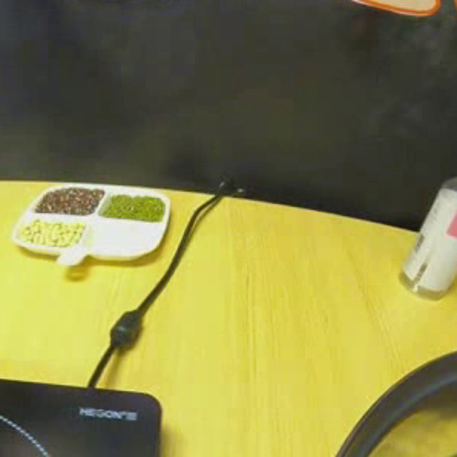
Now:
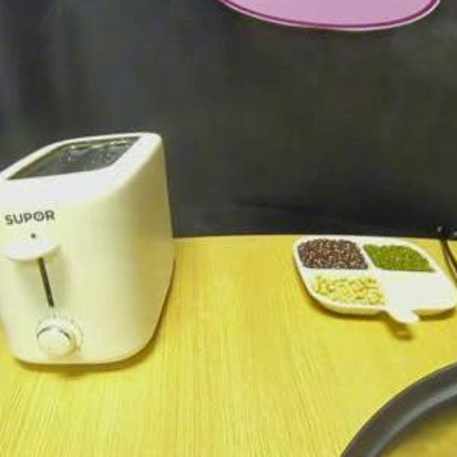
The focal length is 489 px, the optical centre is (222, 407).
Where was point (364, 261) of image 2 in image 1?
[93, 208]
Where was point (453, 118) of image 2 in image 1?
[243, 74]
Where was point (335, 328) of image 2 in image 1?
[21, 265]
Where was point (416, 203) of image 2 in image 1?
[197, 158]
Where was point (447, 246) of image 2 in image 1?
[215, 201]
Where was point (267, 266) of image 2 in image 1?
[10, 208]
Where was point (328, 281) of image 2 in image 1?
[43, 224]
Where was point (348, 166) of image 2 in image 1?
[131, 120]
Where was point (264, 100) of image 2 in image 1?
[59, 60]
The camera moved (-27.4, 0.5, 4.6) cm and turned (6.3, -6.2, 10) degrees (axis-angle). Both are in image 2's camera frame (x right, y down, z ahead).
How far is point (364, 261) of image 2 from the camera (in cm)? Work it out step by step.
In image 1: (93, 208)
Lens distortion: too large to triangulate
Estimated depth ≈ 48.7 cm
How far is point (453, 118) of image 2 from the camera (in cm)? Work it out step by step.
In image 1: (243, 74)
Lens distortion: too large to triangulate
Estimated depth ≈ 44.5 cm
